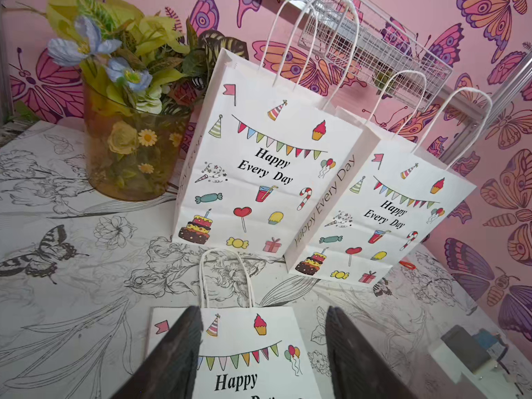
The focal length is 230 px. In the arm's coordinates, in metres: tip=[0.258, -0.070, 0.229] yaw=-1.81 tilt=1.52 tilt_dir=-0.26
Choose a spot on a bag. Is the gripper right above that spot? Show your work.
Bag: pixel (252, 352)
Where the gripper would land: below the picture
Offset right in the picture ~ 0.075 m
Offset up in the picture ~ 0.105 m
Picture right, in the arm's axes = (cos(yaw), sin(yaw)) = (cos(-1.81), sin(-1.81)) = (-0.237, -0.972)
Picture up, in the arm's axes = (-sin(yaw), cos(yaw)) = (0.972, -0.237)
Move = offset right * picture right + offset up * picture up = 0.075 * (-0.237, -0.972) + 0.105 * (0.972, -0.237) = (0.084, -0.098) m
Goal = tip + move = (0.258, -0.070) + (0.084, -0.098) = (0.342, -0.168) m
Distance to move = sqrt(0.084**2 + (-0.098)**2) = 0.129 m
Lined up (within 0.02 m)? 0.129 >= 0.02, so no
